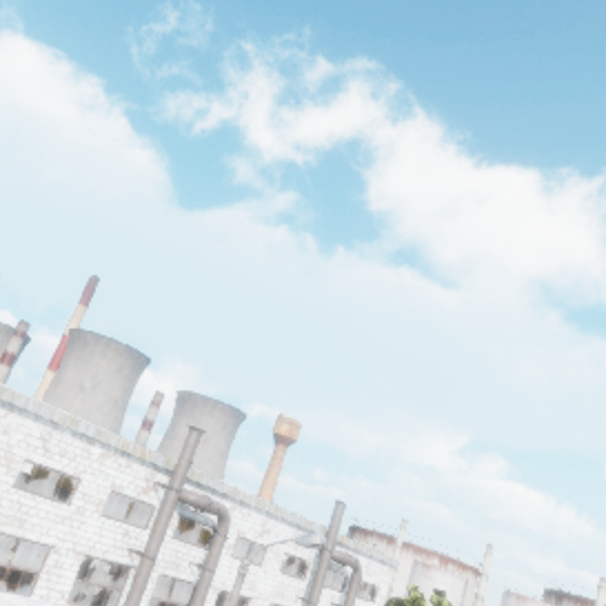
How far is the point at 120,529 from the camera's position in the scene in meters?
29.4

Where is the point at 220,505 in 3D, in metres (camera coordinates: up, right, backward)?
(-9.08, -3.87, -32.57)

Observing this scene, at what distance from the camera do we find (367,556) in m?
46.3

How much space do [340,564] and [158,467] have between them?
57.6ft

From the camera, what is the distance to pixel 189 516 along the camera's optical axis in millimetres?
32695

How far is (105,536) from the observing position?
1132 inches

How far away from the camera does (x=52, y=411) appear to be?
1019 inches

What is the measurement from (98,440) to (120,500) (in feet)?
47.2

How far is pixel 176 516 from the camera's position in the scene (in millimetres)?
31988

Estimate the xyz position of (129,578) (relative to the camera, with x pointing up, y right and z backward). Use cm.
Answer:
(-1145, -737, -3006)

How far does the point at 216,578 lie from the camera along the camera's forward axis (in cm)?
3454

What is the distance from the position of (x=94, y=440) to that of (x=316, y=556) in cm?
1852

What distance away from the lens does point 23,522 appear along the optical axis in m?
25.6

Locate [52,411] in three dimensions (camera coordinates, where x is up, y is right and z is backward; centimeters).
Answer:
(-400, -933, -2588)

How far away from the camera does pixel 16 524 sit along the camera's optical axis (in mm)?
25349
